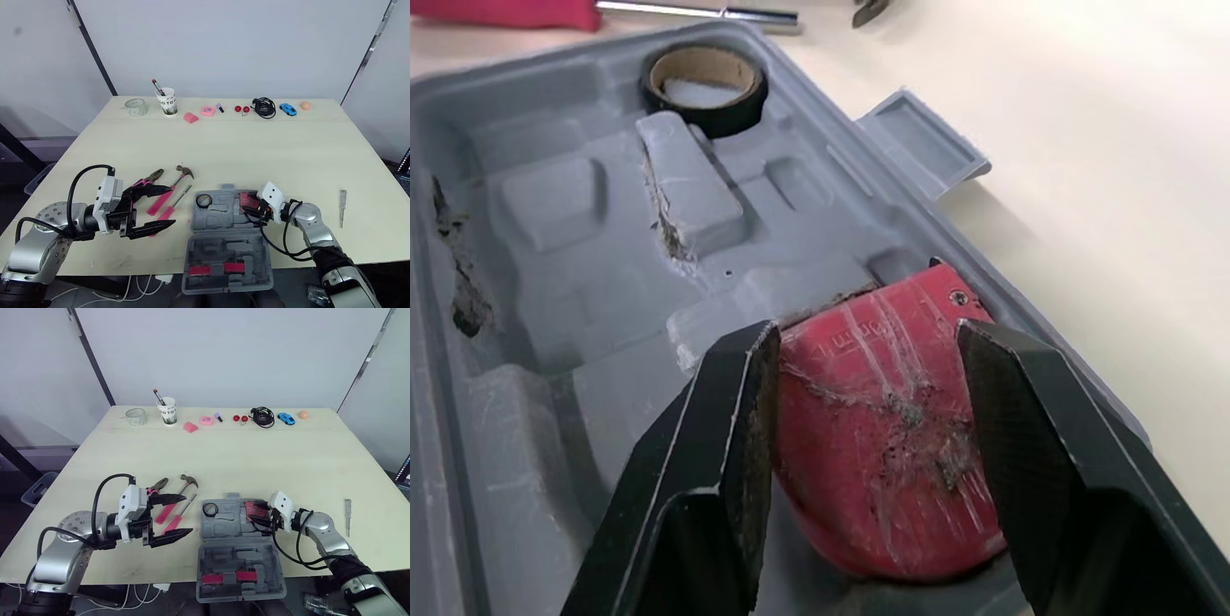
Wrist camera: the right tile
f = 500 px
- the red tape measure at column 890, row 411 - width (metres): 0.037
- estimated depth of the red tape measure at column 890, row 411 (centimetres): 9.8
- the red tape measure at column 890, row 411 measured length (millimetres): 60
